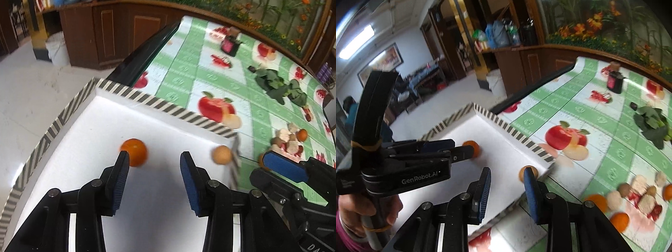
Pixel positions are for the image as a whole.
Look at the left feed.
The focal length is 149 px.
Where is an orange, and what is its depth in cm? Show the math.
Location: (135, 152)
Endpoints: (127, 139), (143, 164)
Apparent size = √((143 − 127)² + (164 − 139)²) = 30 px
Actual size ≈ 3.4 cm
Distance = focal length × actual size ÷ apparent size = 149 × 3.4 ÷ 30 = 16.9 cm
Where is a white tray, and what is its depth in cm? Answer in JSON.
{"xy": [59, 117], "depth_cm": 15.2}
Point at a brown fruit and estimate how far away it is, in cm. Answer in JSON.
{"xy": [222, 154], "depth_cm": 17.8}
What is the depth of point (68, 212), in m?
0.06
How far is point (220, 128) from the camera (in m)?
0.20
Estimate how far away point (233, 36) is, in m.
0.37
